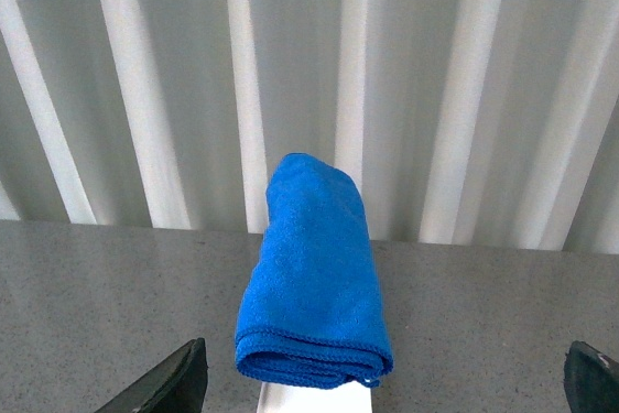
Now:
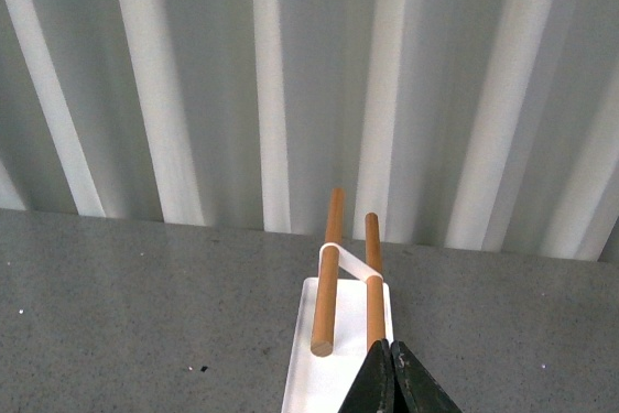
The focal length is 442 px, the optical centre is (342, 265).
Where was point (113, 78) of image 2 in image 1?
[101, 93]
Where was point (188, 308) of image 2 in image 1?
[176, 303]
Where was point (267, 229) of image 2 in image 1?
[250, 231]
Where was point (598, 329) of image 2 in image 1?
[557, 311]
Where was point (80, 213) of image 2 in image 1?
[72, 220]
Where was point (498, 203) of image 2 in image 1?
[464, 198]
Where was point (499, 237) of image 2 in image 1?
[468, 230]
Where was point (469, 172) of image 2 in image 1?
[436, 170]
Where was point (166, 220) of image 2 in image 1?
[155, 225]
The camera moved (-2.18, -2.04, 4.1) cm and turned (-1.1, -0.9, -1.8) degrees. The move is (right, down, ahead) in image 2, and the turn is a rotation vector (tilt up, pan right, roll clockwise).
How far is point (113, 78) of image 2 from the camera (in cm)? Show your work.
Same point in image 1: (101, 93)
Lens distortion: small
Corrected for the turn = (101, 93) rotated by (1.1, 0.9, 1.8) degrees = (114, 77)
Shift in x = 114 - 113 = 1 px, too small to triangulate
Depth by eye: about 57.7 cm
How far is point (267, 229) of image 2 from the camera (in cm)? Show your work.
Same point in image 1: (250, 231)
Lens distortion: small
Corrected for the turn = (250, 231) rotated by (1.1, 0.9, 1.8) degrees = (258, 220)
Shift in x = 258 - 267 = -9 px, too small to triangulate
Depth by eye: about 67.9 cm
